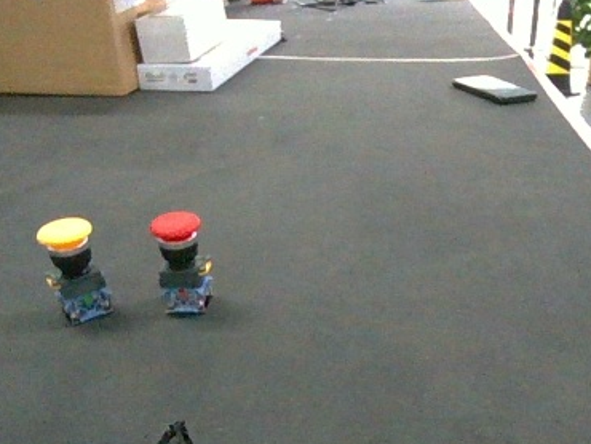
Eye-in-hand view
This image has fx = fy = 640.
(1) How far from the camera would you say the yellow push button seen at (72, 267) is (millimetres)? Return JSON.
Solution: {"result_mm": 517}
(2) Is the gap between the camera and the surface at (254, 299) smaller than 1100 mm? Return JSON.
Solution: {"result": true}
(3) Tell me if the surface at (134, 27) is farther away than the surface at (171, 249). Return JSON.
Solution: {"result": true}
